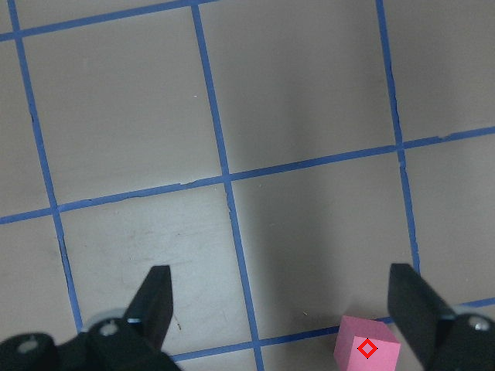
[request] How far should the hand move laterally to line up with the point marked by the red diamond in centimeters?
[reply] right: 12.4 cm
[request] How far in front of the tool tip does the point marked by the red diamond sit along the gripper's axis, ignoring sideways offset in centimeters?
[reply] 25.2 cm
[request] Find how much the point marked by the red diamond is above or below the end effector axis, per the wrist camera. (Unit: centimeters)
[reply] down: 22.1 cm
